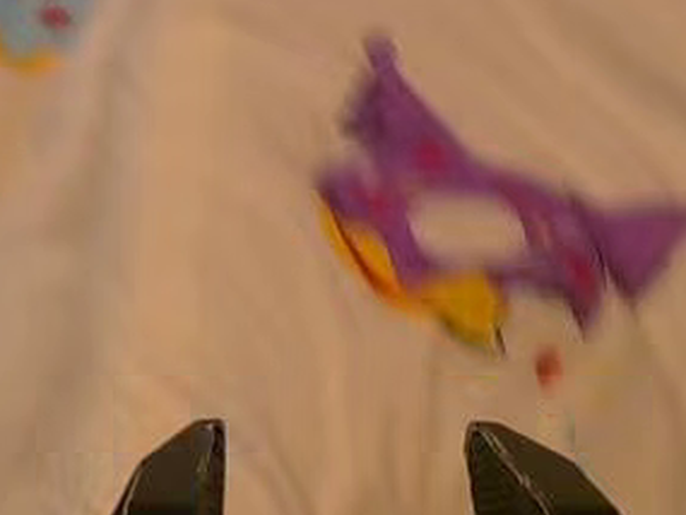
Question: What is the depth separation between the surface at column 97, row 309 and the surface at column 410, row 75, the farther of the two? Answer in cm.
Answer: 6.4

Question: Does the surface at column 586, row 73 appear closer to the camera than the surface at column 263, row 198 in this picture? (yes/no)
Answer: No.

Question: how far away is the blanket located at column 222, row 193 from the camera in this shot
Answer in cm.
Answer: 27.7

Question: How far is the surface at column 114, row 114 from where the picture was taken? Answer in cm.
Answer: 31.4

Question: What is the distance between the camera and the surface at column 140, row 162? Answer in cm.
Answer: 28.7

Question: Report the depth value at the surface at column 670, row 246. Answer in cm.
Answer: 28.5

